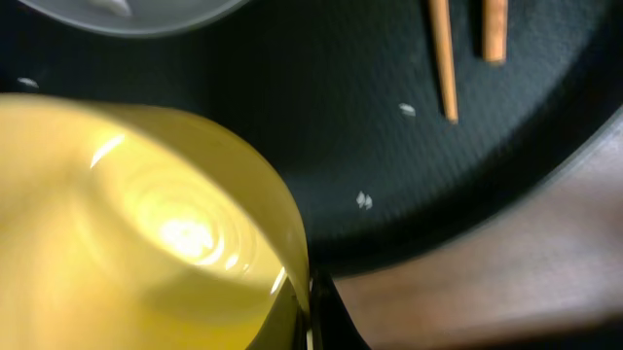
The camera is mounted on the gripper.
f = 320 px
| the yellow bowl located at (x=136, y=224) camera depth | 5.3 inches |
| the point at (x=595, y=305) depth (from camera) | 7.9 inches |
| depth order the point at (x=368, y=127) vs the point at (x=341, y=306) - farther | The point at (x=368, y=127) |
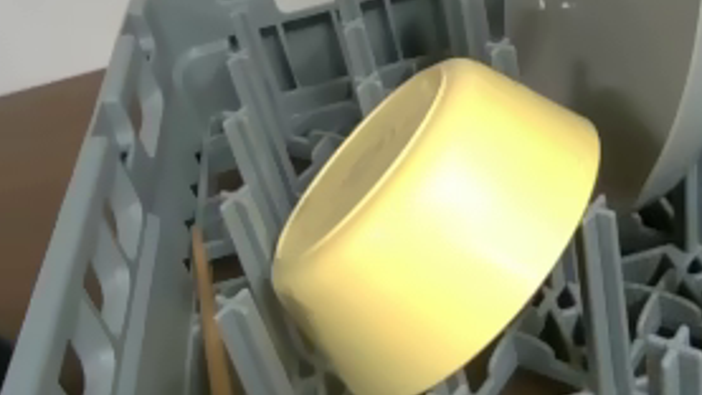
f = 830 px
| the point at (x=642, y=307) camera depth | 11.7 inches |
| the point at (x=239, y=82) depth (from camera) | 15.0 inches |
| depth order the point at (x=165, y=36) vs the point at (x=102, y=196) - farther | The point at (x=165, y=36) |
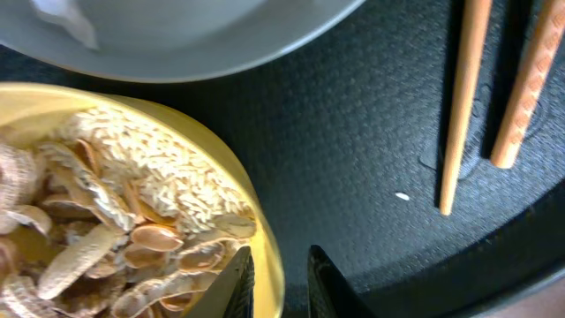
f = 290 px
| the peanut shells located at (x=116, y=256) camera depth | 4.8 inches |
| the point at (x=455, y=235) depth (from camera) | 5.6 inches |
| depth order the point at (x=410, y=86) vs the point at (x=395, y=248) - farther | The point at (x=395, y=248) |
